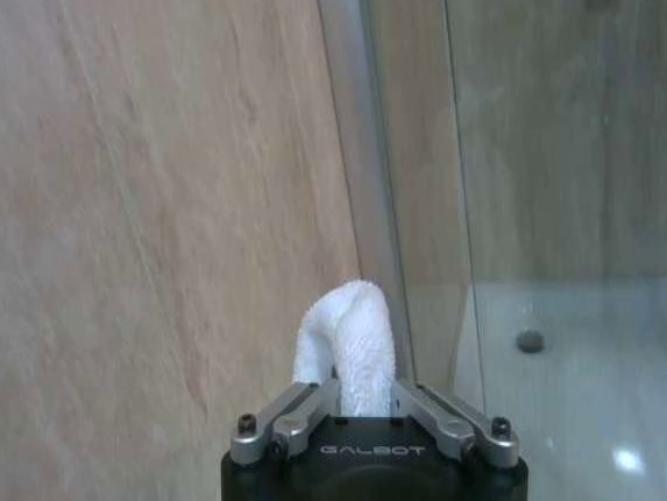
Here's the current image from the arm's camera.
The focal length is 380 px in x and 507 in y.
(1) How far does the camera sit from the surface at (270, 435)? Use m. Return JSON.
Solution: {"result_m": 0.135}
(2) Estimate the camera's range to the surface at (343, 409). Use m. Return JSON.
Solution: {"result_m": 0.169}
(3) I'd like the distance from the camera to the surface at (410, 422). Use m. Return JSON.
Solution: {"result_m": 0.148}
